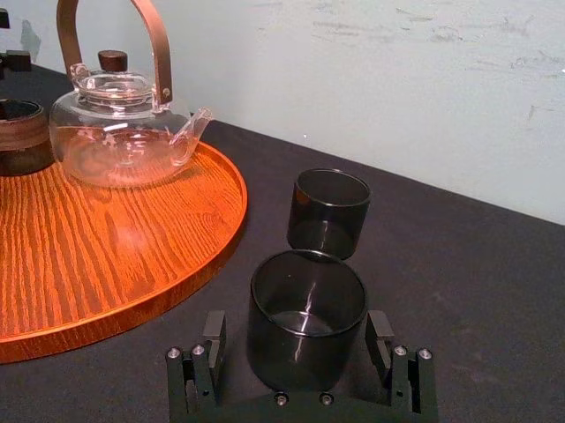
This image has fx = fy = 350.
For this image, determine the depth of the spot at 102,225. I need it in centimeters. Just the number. 30.7
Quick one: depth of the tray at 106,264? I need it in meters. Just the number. 0.268
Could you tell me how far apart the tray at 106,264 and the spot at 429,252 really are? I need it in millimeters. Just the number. 282
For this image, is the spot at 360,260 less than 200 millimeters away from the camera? Nope
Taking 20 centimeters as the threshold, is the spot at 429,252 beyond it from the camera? Yep
